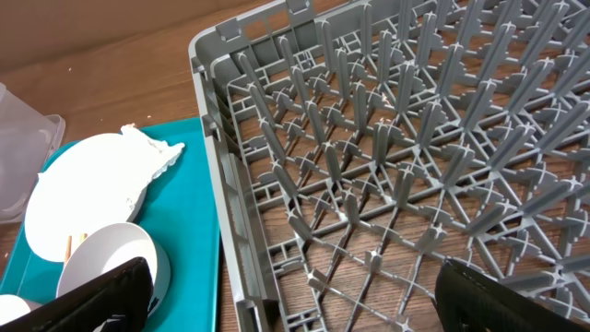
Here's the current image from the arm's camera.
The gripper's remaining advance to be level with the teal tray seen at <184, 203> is 0.261 meters.
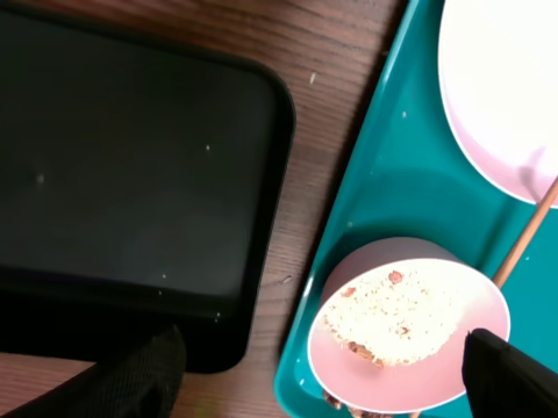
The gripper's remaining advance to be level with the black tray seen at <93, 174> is 0.128 meters.
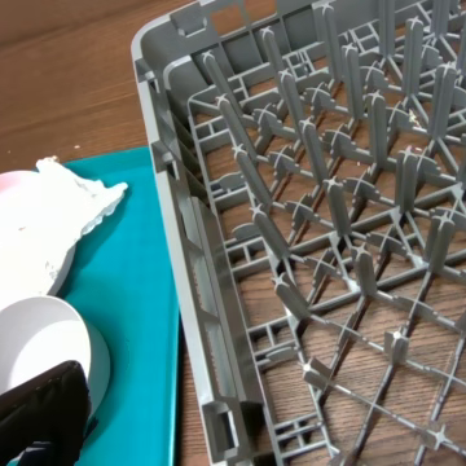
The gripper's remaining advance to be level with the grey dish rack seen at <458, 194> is 0.242 meters.
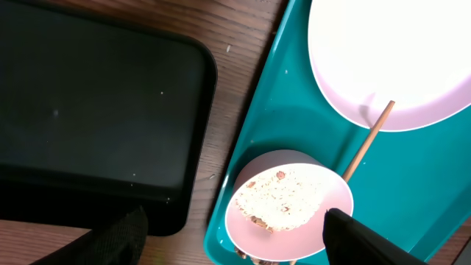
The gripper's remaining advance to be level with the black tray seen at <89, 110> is 0.128 meters.
